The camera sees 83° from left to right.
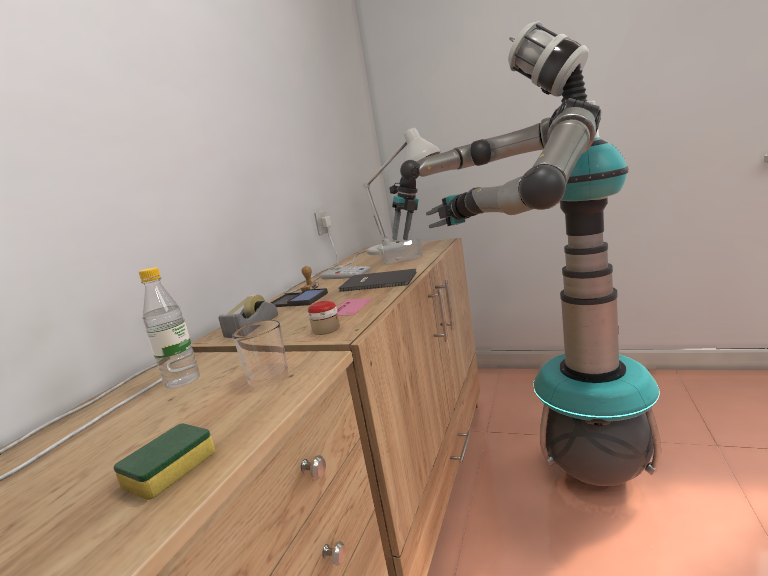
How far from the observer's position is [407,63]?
208.0 centimetres

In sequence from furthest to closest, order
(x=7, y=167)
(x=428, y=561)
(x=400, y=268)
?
(x=400, y=268), (x=428, y=561), (x=7, y=167)

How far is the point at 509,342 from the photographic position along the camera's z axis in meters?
2.313

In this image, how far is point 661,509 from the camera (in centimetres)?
132.0

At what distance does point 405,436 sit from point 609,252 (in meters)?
1.476

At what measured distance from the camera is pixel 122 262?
89.0 centimetres

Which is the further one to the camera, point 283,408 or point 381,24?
point 381,24

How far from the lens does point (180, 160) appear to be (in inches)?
41.16

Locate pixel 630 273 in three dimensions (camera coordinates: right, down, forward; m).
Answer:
(1.138, -0.067, 2.015)

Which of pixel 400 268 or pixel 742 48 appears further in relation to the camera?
pixel 742 48

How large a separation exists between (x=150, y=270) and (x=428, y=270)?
811 mm

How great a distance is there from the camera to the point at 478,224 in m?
2.187

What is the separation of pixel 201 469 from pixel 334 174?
55.93 inches

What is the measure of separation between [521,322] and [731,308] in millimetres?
888

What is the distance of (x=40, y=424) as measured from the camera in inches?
28.89

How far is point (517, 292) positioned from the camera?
2.220 m

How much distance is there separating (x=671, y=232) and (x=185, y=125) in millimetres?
1944

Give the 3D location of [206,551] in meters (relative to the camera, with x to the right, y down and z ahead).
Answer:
(-0.198, 0.293, 0.486)

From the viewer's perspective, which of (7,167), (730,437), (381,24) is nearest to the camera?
(7,167)

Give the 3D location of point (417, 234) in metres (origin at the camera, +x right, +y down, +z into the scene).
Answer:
(0.177, -0.283, 2.312)

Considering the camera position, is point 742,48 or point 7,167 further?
point 742,48

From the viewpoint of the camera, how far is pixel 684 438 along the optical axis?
1600 mm

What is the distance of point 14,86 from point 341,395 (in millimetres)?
762
